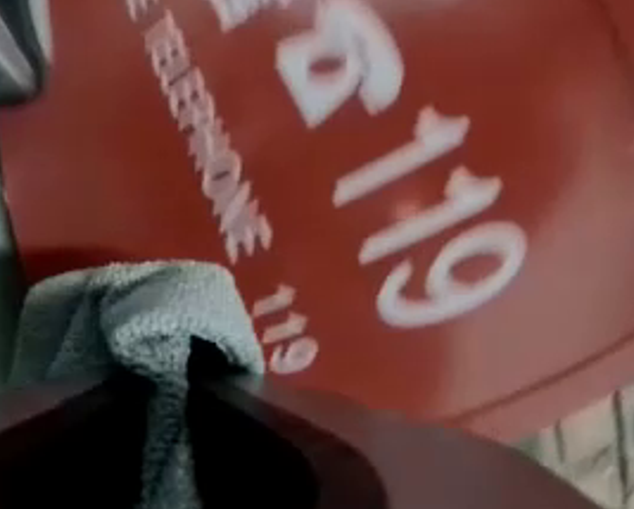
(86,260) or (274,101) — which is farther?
(86,260)

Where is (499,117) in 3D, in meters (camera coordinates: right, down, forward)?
(0.067, -0.045, 0.127)

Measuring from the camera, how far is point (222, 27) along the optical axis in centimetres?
13.7

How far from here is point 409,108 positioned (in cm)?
13.1

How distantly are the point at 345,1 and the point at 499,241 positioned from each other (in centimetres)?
10.6

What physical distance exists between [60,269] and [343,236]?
0.15 m

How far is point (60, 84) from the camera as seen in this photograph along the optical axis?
6.05 inches

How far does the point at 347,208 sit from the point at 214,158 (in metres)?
0.06

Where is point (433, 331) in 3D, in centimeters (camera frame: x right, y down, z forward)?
(4.2, 2.8, 13.8)

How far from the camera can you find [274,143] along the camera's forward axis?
140 millimetres

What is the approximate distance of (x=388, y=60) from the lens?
130mm

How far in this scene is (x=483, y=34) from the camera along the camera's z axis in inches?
4.84

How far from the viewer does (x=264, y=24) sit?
0.439 ft

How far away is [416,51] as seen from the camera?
0.13m

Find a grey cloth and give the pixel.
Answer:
(131, 303)

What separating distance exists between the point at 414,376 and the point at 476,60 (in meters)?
0.11

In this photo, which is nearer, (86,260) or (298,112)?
(298,112)
